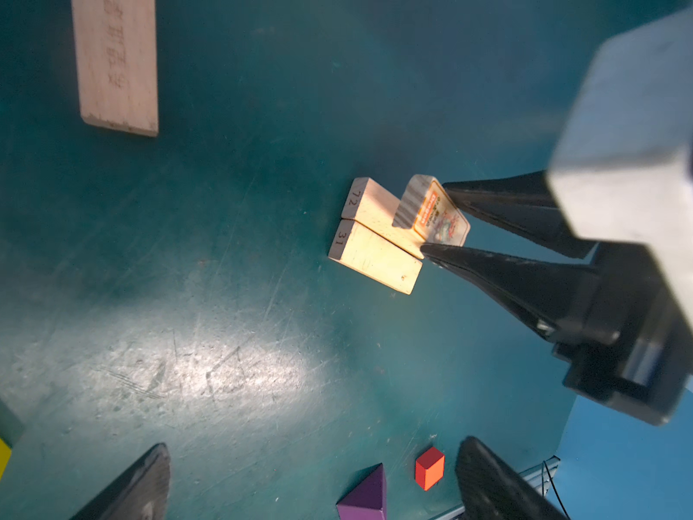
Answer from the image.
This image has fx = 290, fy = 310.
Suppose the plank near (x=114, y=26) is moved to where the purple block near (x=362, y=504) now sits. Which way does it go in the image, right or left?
right
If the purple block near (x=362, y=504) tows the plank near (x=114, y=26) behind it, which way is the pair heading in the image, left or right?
right
